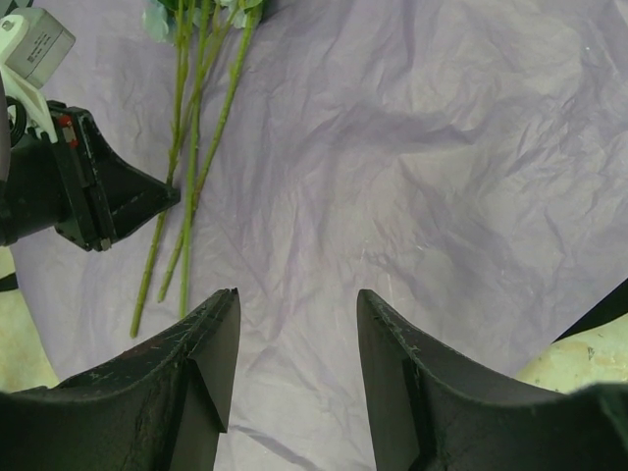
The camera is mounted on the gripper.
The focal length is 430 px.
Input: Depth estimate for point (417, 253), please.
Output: 26 cm.
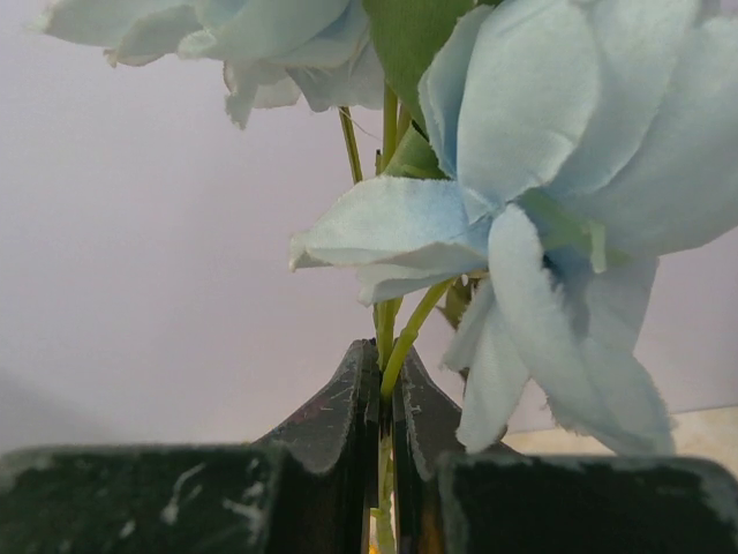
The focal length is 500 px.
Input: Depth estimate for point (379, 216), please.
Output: 7 cm.
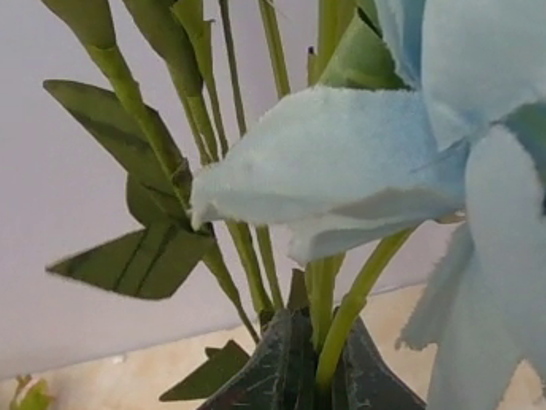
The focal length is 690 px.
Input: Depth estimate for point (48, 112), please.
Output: 34 cm.
